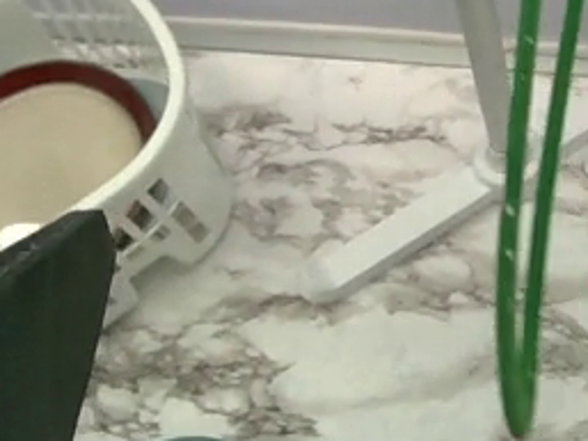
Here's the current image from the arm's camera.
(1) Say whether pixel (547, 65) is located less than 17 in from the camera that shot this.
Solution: No
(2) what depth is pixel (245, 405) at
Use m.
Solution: 0.68 m
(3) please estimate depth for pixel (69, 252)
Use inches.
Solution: 5 in
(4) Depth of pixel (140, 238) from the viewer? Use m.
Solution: 0.68 m
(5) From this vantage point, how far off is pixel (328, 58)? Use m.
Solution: 0.82 m
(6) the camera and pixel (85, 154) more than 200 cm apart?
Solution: No
